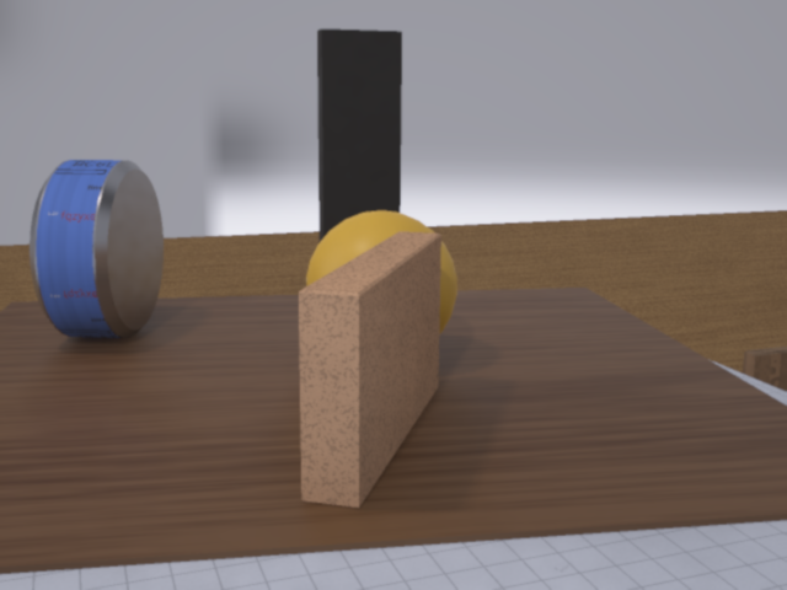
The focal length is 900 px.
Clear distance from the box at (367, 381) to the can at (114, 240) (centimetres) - 13 cm
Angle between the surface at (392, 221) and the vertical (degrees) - 69 degrees
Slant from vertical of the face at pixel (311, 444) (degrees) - 0 degrees
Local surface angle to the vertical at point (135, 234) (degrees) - 0 degrees
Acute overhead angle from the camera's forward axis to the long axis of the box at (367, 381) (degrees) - 14 degrees
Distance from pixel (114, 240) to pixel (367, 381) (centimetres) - 19 cm
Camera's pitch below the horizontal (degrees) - 13 degrees
